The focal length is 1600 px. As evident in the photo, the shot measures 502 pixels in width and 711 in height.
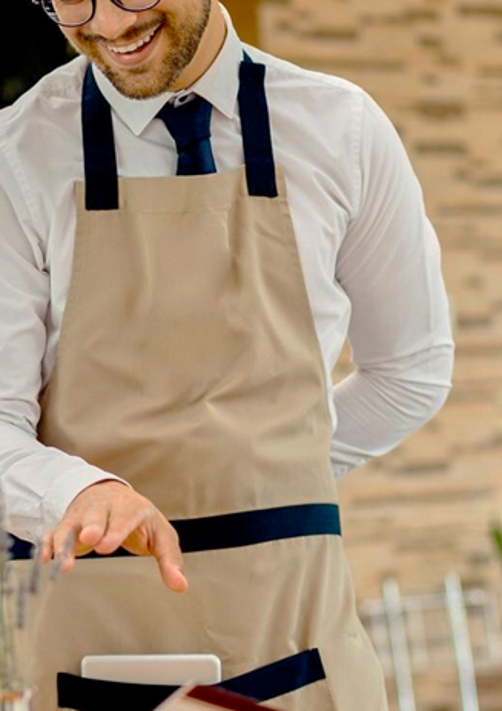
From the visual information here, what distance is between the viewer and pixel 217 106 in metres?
2.04

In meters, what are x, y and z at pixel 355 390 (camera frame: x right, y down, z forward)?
(0.15, 0.05, 2.35)

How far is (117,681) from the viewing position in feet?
5.94

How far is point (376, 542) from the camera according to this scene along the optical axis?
5345 millimetres

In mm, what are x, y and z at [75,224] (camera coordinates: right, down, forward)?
(-213, -159, 1952)

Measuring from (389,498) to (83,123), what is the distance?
3526 mm

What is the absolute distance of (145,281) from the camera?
6.31 feet

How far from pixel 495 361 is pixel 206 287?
377cm

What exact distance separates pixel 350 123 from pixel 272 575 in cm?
61

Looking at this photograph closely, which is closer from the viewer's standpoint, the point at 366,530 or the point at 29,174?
the point at 29,174

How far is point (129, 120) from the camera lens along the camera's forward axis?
2.01 meters

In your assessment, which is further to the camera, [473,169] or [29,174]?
[473,169]

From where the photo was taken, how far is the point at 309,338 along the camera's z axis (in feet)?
6.50

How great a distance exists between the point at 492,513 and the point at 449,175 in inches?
46.8

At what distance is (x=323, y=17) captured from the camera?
545 centimetres

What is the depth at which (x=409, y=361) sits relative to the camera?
2322mm

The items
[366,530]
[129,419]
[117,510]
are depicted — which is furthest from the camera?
[366,530]

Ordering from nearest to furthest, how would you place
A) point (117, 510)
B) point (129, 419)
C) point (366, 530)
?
1. point (117, 510)
2. point (129, 419)
3. point (366, 530)

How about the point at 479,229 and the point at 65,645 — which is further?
the point at 479,229

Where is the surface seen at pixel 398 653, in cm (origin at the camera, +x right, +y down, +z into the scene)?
(48, 98, 523)

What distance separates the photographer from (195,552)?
1.88 m

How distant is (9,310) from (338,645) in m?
0.57

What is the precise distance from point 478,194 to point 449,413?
80 centimetres
